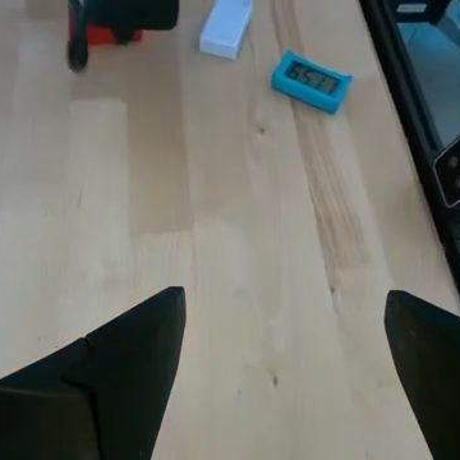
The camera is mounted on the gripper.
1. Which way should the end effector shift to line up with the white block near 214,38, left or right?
left
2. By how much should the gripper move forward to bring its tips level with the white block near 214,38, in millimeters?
312
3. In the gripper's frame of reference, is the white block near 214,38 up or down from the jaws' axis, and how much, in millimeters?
94 up
